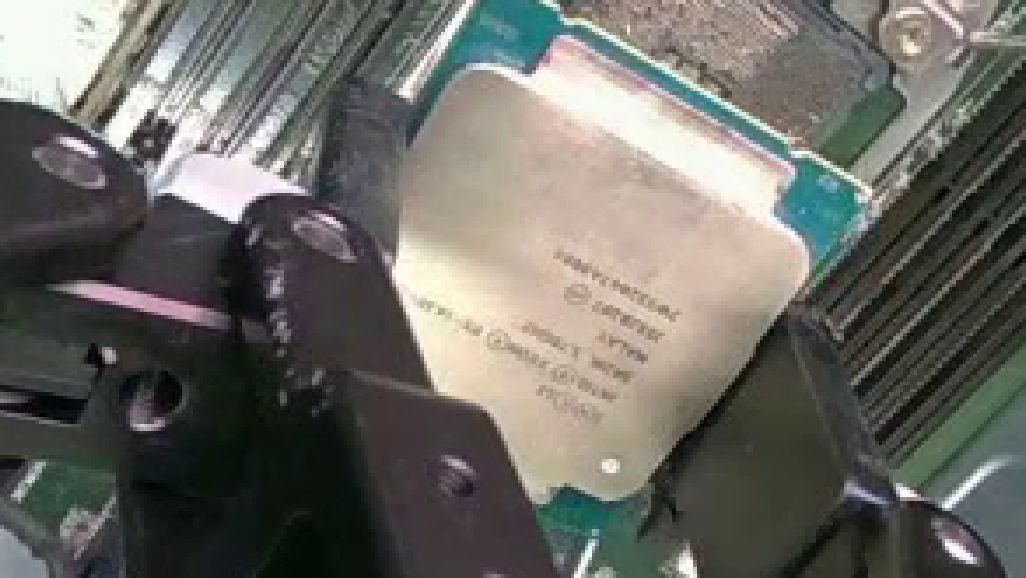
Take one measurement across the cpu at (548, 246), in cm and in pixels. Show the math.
Real span ≈ 4.3 cm
Opposite edges: (407, 160), (744, 366)
Span in the image = √((744 - 407)² + (366 - 160)²) = 395 px
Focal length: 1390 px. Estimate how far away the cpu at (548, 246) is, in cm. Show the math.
Depth = focal length × real span / span in the image = 1390 × 4.3 / 395 = 15.1 cm
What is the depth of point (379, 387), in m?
0.090
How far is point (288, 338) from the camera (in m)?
0.096
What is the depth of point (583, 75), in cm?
13.4
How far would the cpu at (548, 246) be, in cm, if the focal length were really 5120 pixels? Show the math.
Depth = focal length × real span / span in the image = 5120 × 4.3 / 395 = 55.7 cm
